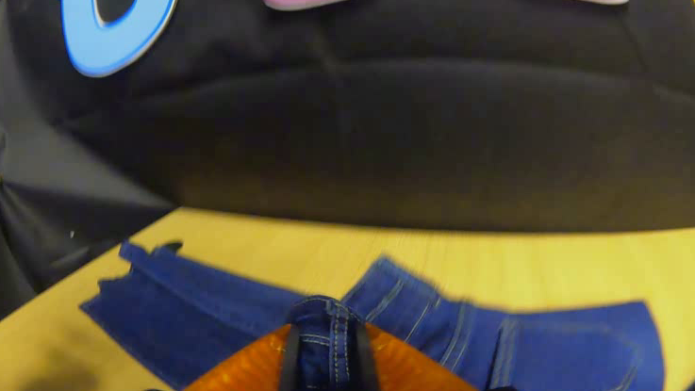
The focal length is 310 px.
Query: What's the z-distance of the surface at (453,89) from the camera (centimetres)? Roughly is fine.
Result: 27 centimetres
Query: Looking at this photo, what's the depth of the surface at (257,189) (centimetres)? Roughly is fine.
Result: 43 centimetres
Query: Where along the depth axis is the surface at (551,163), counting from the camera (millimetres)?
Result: 285 millimetres
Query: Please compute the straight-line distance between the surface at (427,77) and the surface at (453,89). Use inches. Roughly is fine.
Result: 1 inch
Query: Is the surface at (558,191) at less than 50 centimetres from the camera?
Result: yes
